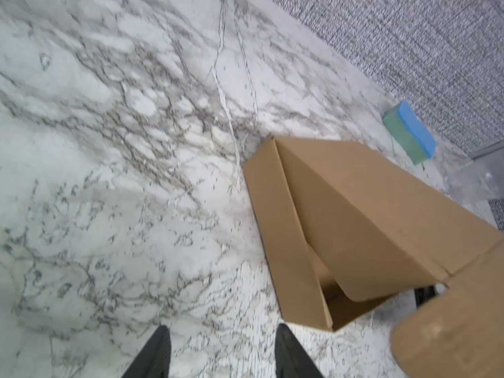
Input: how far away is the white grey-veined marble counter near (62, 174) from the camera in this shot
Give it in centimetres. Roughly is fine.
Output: 17 cm
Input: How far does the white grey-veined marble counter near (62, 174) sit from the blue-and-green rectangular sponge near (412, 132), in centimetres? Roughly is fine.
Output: 56 cm
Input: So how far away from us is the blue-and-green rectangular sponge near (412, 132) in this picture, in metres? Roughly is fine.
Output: 0.43 m
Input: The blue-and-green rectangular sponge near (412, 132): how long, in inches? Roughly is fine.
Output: 5 in
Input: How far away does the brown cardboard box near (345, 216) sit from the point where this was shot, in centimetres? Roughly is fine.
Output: 16 cm
